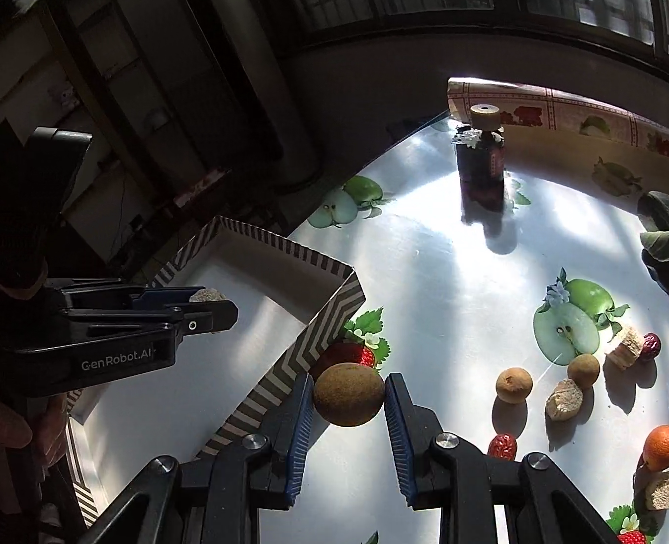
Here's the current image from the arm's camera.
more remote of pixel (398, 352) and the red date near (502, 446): pixel (398, 352)
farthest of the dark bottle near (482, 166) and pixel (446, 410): the dark bottle near (482, 166)
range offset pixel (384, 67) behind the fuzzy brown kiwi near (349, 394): 1146mm
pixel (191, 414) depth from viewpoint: 224mm
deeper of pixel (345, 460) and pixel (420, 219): pixel (420, 219)
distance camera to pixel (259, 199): 1722mm
